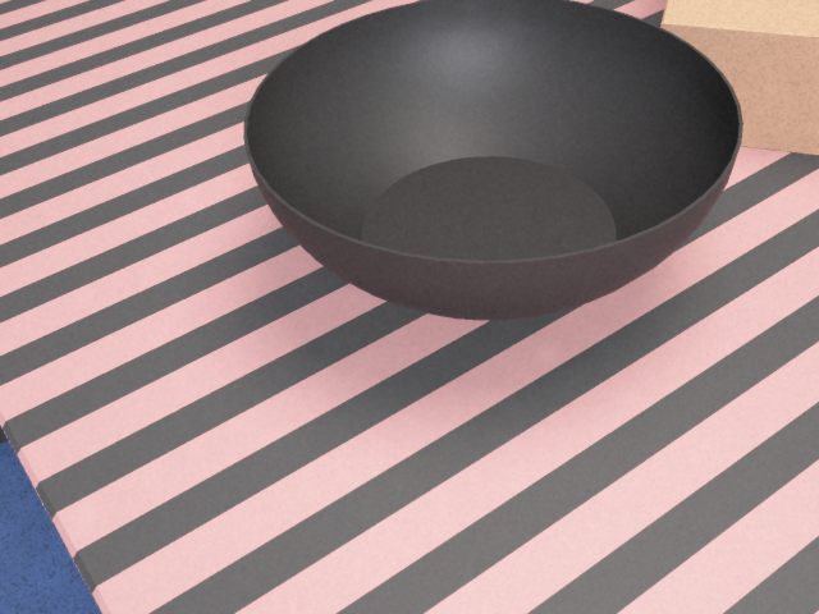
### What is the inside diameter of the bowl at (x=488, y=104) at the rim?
17.3 cm

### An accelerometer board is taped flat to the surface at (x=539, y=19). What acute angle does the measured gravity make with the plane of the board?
12°

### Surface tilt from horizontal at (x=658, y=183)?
45°

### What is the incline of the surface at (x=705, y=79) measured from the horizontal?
83°

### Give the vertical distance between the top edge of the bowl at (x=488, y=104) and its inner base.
5.6 cm

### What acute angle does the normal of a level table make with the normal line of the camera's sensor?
47°

